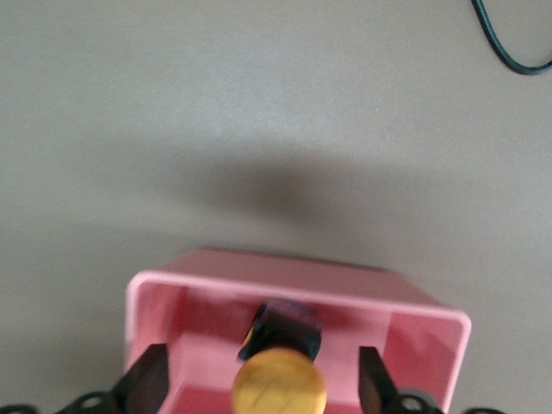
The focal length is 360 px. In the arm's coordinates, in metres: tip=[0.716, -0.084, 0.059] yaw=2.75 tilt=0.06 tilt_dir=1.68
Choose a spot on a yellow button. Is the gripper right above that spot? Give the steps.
Yellow button: at (279, 389)
Spot straight below the gripper: (266, 359)
Gap right in the image: about 0.006 m
Gap up in the image: about -0.003 m
Image right, in the arm's axes = (cos(yaw), sin(yaw)) = (cos(2.75), sin(2.75)) = (-0.924, 0.382)
Image up, in the arm's axes = (-sin(yaw), cos(yaw)) = (-0.382, -0.924)
Move = gap right * image right + gap up * image up = 0.006 * (-0.924, 0.382) + (-0.003) * (-0.382, -0.924) = (-0.004, 0.005) m
Target = tip + move = (0.716, -0.084) + (-0.004, 0.005) = (0.712, -0.079) m
Distance to move = sqrt((-0.004)^2 + 0.005^2) = 0.006 m
Lined up (within 0.02 m)? 0.006 < 0.02, so yes
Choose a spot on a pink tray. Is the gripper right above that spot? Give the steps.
Pink tray: at (195, 304)
Spot straight below the gripper: (266, 359)
Gap right in the image: about -0.045 m
Gap up in the image: about 0.002 m
Image right, in the arm's axes = (cos(yaw), sin(yaw)) = (cos(2.75), sin(2.75)) = (-0.924, 0.382)
Image up, in the arm's axes = (-sin(yaw), cos(yaw)) = (-0.382, -0.924)
Move = gap right * image right + gap up * image up = -0.045 * (-0.924, 0.382) + 0.002 * (-0.382, -0.924) = (0.041, -0.019) m
Target = tip + move = (0.716, -0.084) + (0.041, -0.019) = (0.757, -0.103) m
Distance to move = sqrt(0.041^2 + (-0.019)^2) = 0.045 m
Lined up (within 0.02 m)? 0.045 >= 0.02, so no
